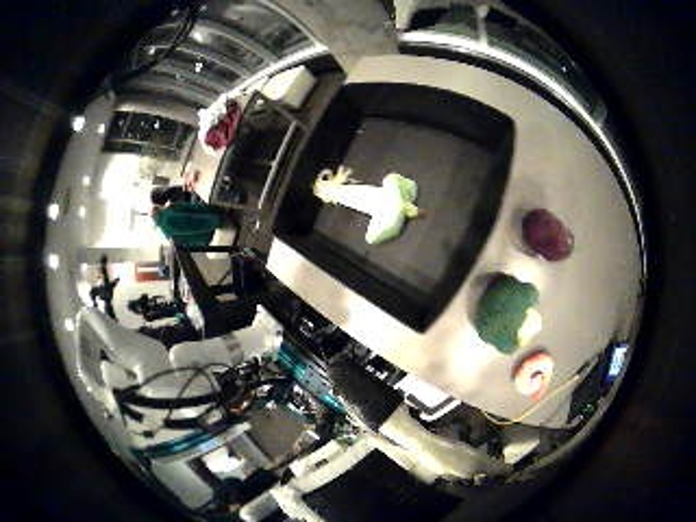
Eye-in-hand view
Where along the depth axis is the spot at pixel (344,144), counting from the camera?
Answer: Looks like 1.3 ft.
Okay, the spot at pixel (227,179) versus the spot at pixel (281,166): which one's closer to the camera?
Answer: It looks like the spot at pixel (281,166) is nearer.
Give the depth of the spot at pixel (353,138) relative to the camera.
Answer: It's about 1.3 ft away.
